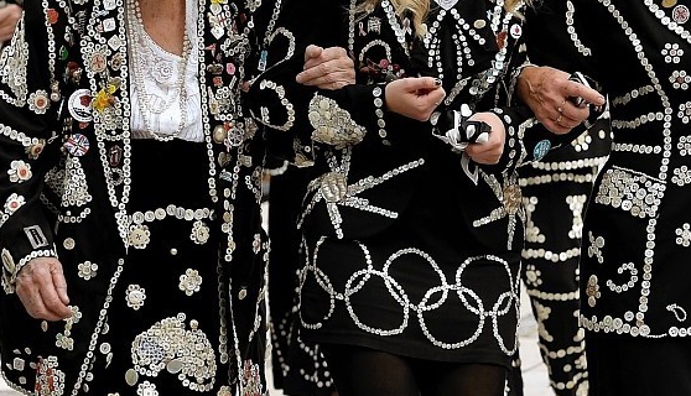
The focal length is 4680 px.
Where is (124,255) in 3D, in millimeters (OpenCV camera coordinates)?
(-450, 117, 9528)

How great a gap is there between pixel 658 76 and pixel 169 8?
110 cm

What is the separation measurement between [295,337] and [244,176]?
403 centimetres

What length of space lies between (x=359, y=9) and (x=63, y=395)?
1003 millimetres

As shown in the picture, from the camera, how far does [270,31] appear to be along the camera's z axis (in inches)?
388

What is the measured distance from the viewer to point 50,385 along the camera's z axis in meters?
9.66

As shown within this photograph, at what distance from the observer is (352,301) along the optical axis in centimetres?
950

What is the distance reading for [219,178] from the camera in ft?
31.5

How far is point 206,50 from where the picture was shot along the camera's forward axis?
9.63 meters

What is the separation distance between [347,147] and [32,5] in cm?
71

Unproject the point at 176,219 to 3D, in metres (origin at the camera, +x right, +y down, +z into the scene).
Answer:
(-0.34, 0.04, 9.55)

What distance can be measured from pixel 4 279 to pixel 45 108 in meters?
0.37

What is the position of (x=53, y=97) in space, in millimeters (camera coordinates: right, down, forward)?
(-599, -207, 9609)

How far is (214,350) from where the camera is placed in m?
9.67

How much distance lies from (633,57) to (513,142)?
50cm

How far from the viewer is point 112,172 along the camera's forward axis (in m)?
9.54

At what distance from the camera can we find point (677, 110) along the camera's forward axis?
9180 mm

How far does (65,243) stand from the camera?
9.57 meters
